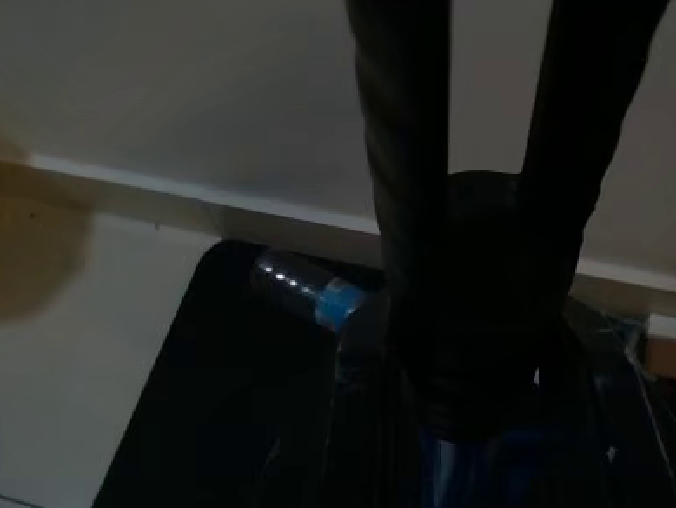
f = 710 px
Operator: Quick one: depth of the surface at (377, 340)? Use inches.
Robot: Around 3.6 in.
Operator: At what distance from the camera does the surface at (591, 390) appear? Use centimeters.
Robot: Estimated at 7.7 cm.
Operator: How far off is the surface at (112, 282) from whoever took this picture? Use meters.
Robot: 0.952 m from the camera.
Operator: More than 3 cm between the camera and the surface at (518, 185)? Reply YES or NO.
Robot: YES
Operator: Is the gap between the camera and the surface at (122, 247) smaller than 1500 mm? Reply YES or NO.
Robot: YES
